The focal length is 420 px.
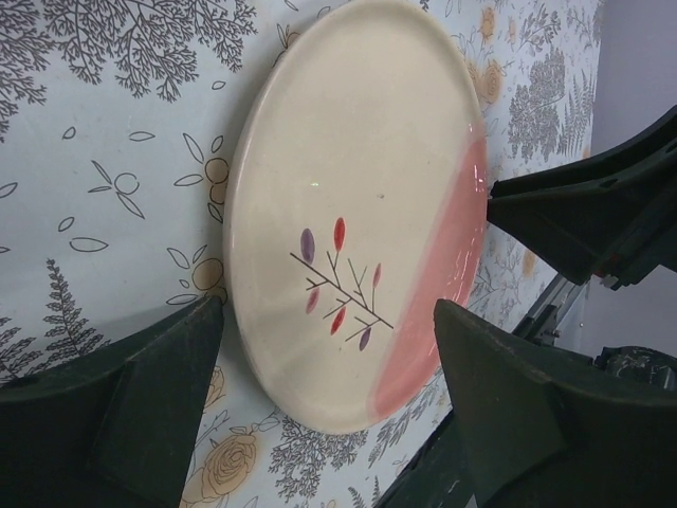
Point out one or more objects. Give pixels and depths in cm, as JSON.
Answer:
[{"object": "plate", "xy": [349, 212], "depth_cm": 19.8}]

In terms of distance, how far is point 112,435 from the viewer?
0.076m

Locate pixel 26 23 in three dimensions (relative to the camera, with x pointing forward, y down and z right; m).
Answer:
(0.100, -0.057, -0.074)

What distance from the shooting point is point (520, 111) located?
346 mm

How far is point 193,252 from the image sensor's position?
0.468 ft

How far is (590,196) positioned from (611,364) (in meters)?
0.245

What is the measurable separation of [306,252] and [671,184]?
0.197 metres

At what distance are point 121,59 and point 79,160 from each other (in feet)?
0.102

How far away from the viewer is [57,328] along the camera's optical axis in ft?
0.378

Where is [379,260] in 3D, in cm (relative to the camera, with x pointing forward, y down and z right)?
(22.2, 0.2, 2.6)

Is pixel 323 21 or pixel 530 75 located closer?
pixel 323 21

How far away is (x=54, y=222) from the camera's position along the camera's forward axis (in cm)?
11.1

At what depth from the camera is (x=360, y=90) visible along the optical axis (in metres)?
0.187

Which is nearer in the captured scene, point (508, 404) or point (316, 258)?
point (508, 404)

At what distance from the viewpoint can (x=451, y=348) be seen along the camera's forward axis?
0.424 ft

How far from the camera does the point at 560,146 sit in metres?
0.448

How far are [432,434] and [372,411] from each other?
0.355ft

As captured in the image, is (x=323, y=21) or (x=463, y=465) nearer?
(x=323, y=21)
